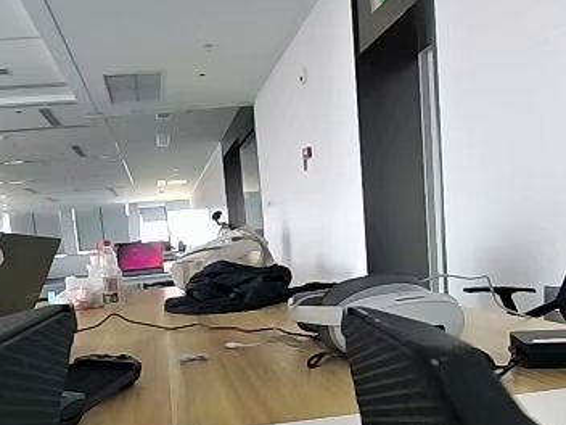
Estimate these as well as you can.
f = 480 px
Relative to the camera, the point at (23, 334) sits at a depth of 73 mm.
Out of the point at (169, 359) and the point at (500, 390), closest to the camera is the point at (500, 390).
The real-world distance between the point at (500, 390) and the point at (280, 359) is approximately 707 mm.
The point at (16, 342) appears at a camera distance of 70 mm.
The camera is separated from the point at (280, 359) by 740 mm.
